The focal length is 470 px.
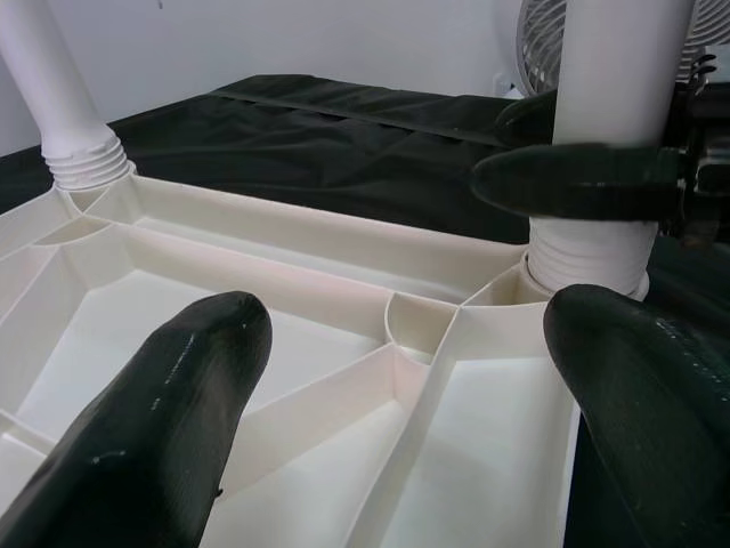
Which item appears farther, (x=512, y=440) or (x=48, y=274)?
(x=48, y=274)

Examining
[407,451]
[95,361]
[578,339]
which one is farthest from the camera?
[95,361]

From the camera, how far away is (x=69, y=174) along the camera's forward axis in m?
0.275

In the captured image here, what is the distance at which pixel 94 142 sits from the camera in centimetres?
27.8

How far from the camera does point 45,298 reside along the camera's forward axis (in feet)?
0.809

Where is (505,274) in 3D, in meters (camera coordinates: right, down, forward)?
(0.066, 0.001, 0.226)

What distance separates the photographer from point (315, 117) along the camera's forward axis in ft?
1.792

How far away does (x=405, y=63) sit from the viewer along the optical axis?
0.842 metres

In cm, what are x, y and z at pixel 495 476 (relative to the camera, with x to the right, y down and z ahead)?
(4.4, 7.3, 16.2)

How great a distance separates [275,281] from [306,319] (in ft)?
0.083

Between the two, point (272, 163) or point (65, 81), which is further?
point (272, 163)

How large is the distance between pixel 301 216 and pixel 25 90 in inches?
6.93

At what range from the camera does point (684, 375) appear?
0.207 ft

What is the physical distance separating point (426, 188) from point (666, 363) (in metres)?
0.307

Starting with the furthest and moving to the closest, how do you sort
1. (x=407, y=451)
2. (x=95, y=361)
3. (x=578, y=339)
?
(x=95, y=361) → (x=407, y=451) → (x=578, y=339)

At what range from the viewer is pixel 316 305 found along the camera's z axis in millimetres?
232

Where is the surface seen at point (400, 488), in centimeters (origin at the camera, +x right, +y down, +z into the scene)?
(1.0, 7.5, 15.7)

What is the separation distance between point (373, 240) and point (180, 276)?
0.116 meters

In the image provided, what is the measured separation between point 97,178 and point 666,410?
313 millimetres

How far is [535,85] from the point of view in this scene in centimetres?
50.1

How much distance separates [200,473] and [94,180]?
0.273 meters

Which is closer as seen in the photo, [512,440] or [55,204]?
[512,440]

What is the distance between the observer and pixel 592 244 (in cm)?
19.1
